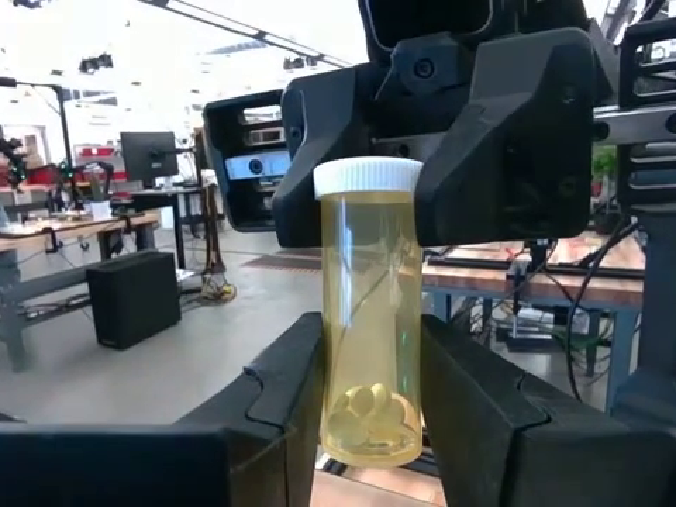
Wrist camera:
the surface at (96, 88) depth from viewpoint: 4.99 metres
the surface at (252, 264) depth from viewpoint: 5.15 metres
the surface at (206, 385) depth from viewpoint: 2.59 metres
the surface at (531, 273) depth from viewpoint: 1.50 metres
